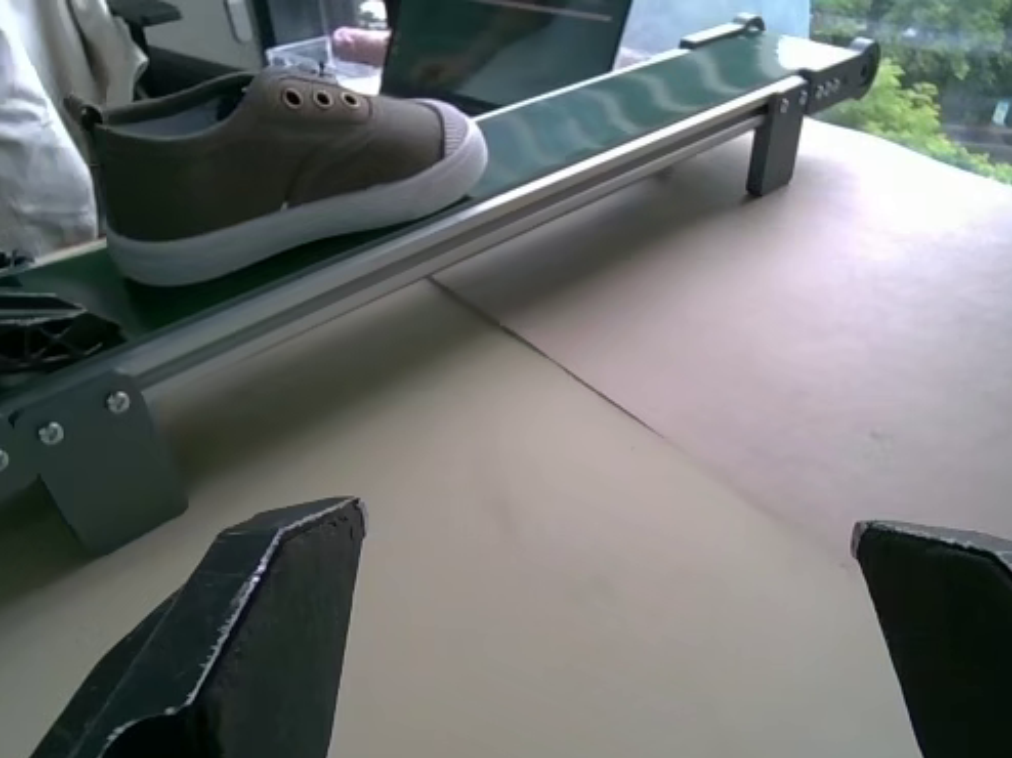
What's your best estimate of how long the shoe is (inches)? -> 5.5
